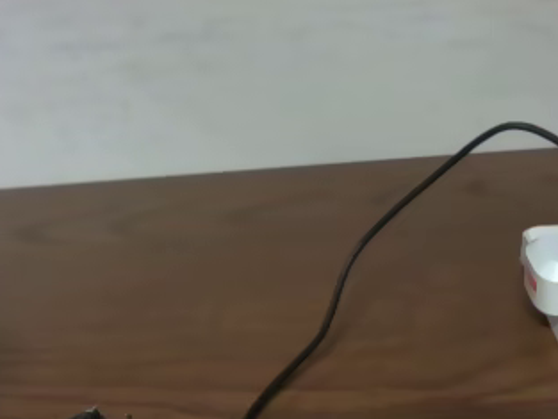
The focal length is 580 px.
Along the camera's viewing axis, the pale wall seen at (x=361, y=36) is 57 centimetres out.
Between the spot at pixel (x=303, y=122) and the pale wall seen at (x=361, y=36), the distance is 10 centimetres.
The distance from the camera to the spot at pixel (x=193, y=127) is 63 centimetres.
The distance between the camera and the spot at pixel (x=155, y=287) comes out to 46 centimetres.
